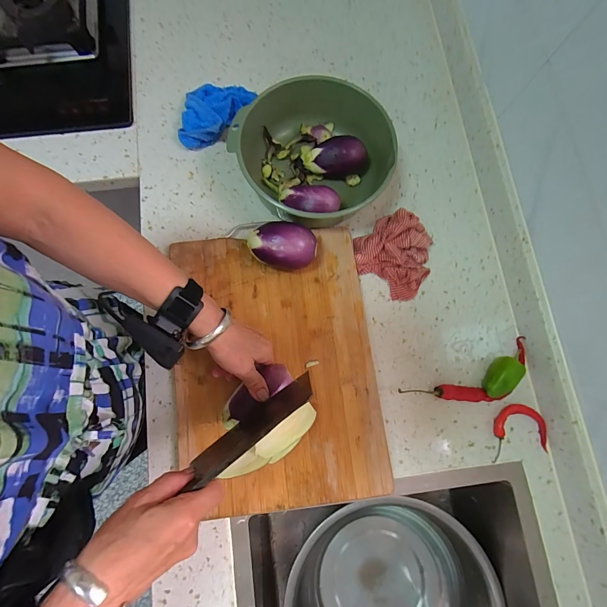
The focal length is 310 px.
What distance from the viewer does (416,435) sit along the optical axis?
18.43 inches

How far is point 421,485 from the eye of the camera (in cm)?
45.5

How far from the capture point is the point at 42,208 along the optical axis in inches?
10.07

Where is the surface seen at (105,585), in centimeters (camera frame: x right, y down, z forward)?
(-13.9, 19.8, 21.2)

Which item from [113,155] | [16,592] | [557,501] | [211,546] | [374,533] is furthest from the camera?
[374,533]

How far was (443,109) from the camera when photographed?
1.961 ft

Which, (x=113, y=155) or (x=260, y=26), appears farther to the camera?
(x=260, y=26)

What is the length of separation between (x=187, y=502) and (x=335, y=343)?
0.277 m

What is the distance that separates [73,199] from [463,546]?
0.738 metres

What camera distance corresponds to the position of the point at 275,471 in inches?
16.77

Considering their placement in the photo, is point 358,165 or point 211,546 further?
point 358,165

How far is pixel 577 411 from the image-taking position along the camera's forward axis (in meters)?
0.436

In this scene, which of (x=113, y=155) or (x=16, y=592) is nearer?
(x=16, y=592)

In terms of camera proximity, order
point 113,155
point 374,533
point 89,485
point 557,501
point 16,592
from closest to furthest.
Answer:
point 16,592 → point 89,485 → point 557,501 → point 113,155 → point 374,533

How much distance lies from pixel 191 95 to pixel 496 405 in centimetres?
70.4

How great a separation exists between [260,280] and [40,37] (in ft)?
1.881

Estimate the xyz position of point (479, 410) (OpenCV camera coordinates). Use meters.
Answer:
(0.263, 0.161, 0.481)

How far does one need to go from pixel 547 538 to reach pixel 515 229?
445 millimetres

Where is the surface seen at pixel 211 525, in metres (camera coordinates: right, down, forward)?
(-0.127, 0.305, 0.422)

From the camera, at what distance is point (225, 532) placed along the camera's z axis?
425 mm

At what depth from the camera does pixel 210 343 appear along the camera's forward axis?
1.143 ft

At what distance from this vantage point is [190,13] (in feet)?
2.044

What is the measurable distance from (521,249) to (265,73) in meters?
0.535
